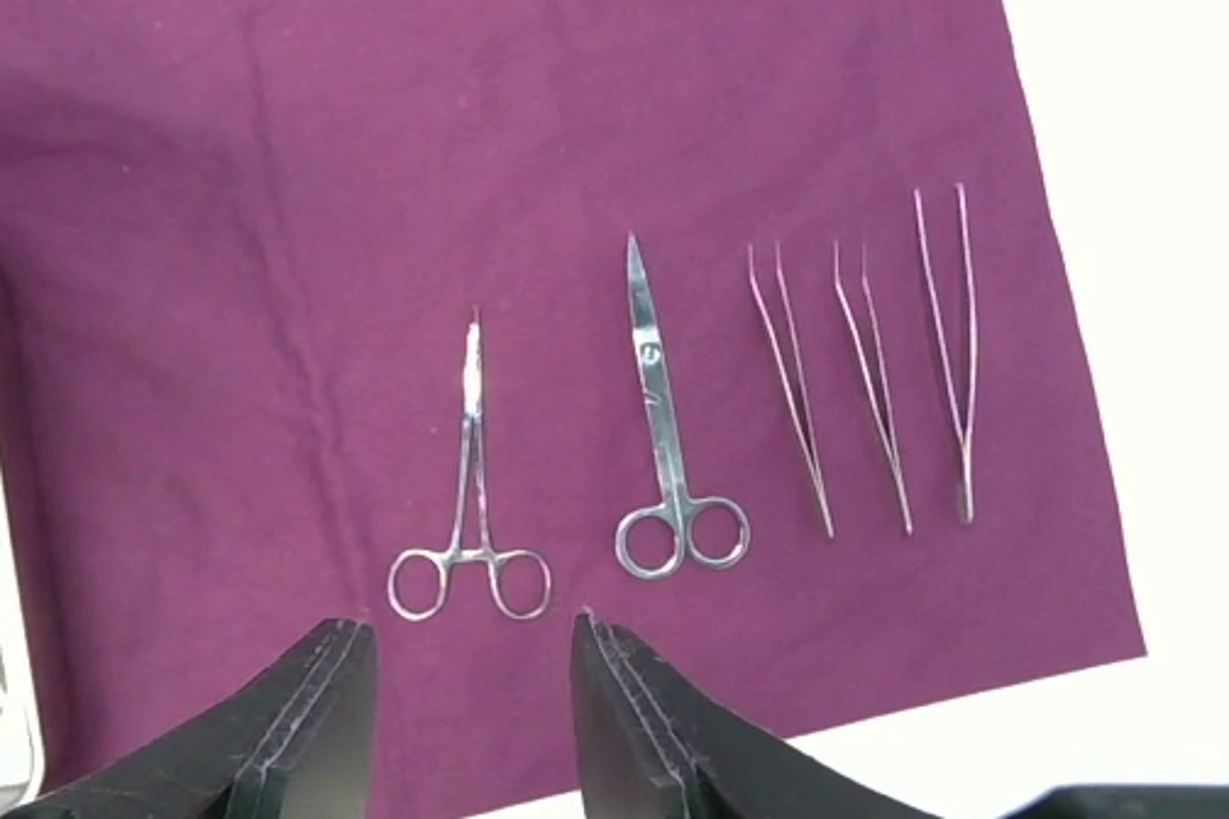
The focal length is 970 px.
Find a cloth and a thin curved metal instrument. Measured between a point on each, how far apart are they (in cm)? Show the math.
Cloth: pixel (247, 157), depth ≈ 38.2 cm
Thin curved metal instrument: pixel (470, 463), depth ≈ 38.3 cm
Gap in the image plane ≈ 15.1 cm
Depth gap = 38.3 - 38.2 = 0.1 cm
Straight-line distance = sqrt(gap in the image plane^2 + depth gap^2) = sqrt(15.1^2 + 0.1^2) = 15.1 cm
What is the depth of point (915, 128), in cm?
37.5
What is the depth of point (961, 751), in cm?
38.2
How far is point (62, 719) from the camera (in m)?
0.381
